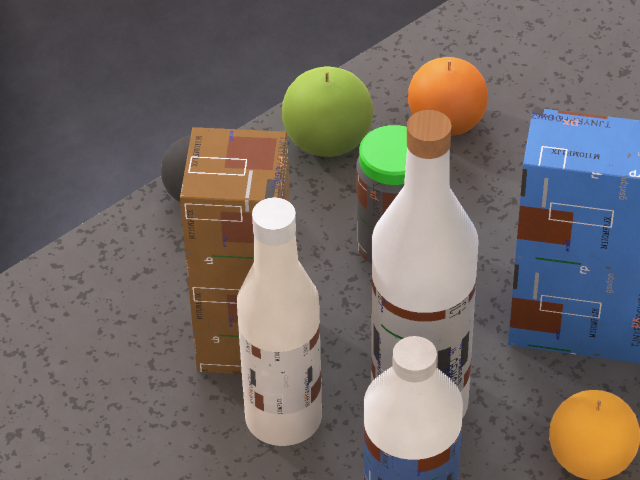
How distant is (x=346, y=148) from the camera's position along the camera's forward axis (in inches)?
68.67

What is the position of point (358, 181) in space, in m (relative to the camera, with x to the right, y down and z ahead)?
(0.031, -0.047, 1.630)

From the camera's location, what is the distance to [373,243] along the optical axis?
4.769 feet

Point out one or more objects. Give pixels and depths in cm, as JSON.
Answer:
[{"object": "box", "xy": [225, 229], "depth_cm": 148.7}]

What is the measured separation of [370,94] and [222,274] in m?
0.358

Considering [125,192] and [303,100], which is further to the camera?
[125,192]

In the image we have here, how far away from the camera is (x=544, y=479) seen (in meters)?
1.542

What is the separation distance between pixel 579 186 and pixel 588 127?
4.8 centimetres

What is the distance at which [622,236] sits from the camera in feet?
4.956

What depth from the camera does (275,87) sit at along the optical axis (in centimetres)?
309.1

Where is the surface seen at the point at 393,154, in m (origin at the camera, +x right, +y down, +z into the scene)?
(0.058, -0.068, 1.611)

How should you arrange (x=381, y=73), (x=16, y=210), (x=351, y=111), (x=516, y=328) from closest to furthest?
(x=516, y=328), (x=351, y=111), (x=381, y=73), (x=16, y=210)

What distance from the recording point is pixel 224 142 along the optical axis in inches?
59.13

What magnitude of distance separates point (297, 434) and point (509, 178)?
13.08 inches

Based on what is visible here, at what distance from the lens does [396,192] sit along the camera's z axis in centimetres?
161.0

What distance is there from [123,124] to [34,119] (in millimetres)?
135

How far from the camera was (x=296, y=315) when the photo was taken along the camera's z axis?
4.797 ft

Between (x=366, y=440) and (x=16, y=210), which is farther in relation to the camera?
(x=16, y=210)
